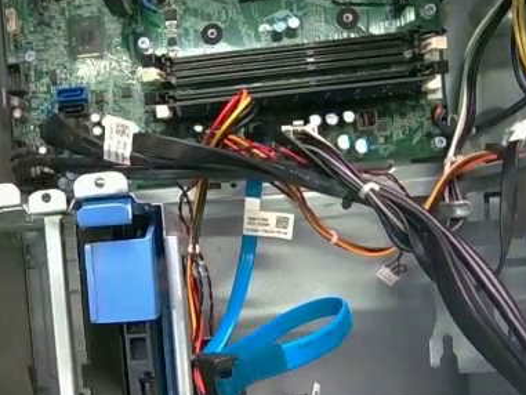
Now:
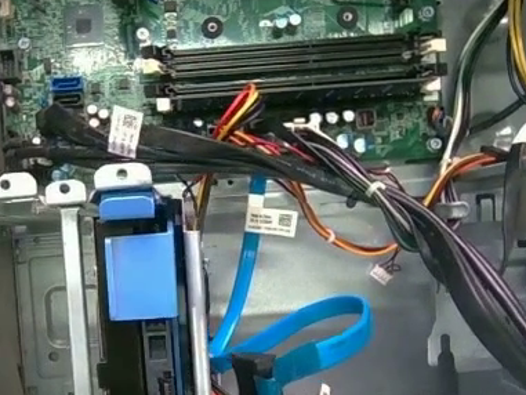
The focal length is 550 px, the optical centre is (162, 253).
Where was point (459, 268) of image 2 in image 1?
[449, 268]
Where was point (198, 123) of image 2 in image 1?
[198, 128]
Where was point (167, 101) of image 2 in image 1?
[166, 108]
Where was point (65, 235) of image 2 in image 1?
[49, 242]
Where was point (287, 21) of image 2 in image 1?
[286, 24]
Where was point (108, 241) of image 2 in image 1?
[88, 247]
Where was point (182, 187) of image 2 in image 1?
[179, 192]
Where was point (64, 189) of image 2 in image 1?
[45, 199]
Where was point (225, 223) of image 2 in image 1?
[230, 226]
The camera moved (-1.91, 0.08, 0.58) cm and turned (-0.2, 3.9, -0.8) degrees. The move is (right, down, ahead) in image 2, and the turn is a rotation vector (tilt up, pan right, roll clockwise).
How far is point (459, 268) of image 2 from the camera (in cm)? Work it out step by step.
Match in image 1: (449, 268)
Lens distortion: small
Corrected for the turn = (449, 268) rotated by (0.2, -3.9, 0.8) degrees = (403, 269)
Shift in x = 403 − 459 = -56 px
Pixels from centre = 403 − 162 = 241 px
Depth = (focal length × move right − pixels from centre × move ahead) ÷ shift = (550 × (-1.91) − 241 × 0.58) ÷ (-56) = (-1050.5 − 139.78) ÷ (-56) = -1190.28 ÷ (-56) = 21.3 cm
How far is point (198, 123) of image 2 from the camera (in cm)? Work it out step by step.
Match in image 1: (198, 128)
Lens distortion: small
Corrected for the turn = (198, 128) rotated by (0.2, -3.9, 0.8) degrees = (162, 127)
Shift in x = 162 − 198 = -36 px
Pixels from centre = 162 − 162 = 0 px
Depth = (focal length × move right − pixels from centre × move ahead) ÷ shift = (550 × (-1.91) − 0 × 0.58) ÷ (-36) = (-1050.5 − 0) ÷ (-36) = -1050.5 ÷ (-36) = 29.2 cm
